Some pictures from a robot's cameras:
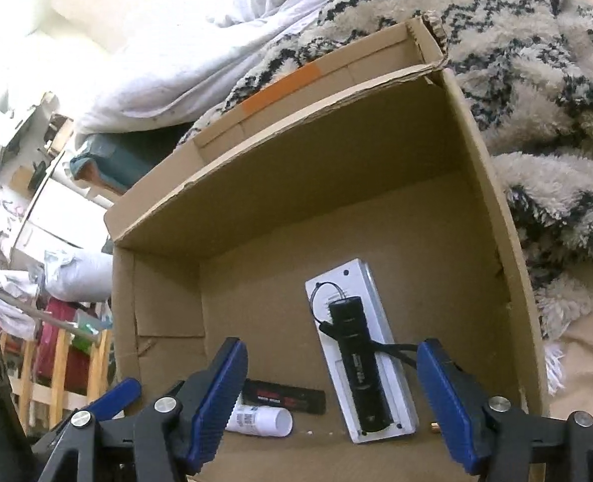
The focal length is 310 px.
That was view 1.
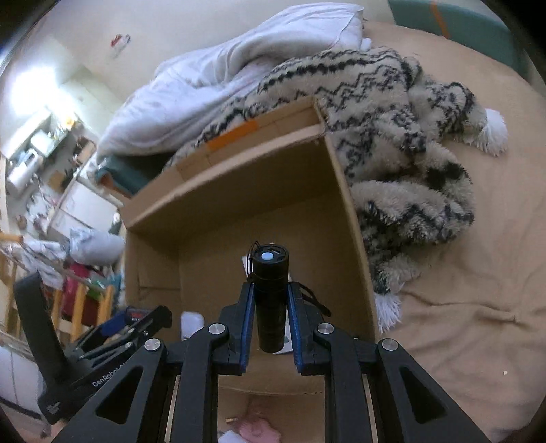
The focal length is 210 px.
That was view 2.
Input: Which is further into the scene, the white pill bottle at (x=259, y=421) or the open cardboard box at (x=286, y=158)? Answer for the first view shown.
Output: the white pill bottle
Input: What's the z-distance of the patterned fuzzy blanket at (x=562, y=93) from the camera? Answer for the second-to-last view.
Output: 120 millimeters
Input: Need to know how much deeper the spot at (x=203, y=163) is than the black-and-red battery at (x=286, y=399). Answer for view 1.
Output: 163 millimeters
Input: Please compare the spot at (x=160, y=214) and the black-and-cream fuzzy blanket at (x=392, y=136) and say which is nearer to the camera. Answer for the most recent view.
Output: the black-and-cream fuzzy blanket at (x=392, y=136)
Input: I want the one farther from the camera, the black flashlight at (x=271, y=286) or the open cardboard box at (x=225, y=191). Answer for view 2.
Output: the open cardboard box
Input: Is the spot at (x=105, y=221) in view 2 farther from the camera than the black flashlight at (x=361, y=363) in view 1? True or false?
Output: true
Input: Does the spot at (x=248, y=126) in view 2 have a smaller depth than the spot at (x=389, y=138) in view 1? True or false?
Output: false
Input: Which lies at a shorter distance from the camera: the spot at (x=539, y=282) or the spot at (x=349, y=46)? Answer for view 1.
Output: the spot at (x=539, y=282)
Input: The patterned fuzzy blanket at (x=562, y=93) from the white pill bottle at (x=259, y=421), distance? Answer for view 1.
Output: 320 millimeters
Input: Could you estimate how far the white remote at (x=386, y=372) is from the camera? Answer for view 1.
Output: 172 millimeters
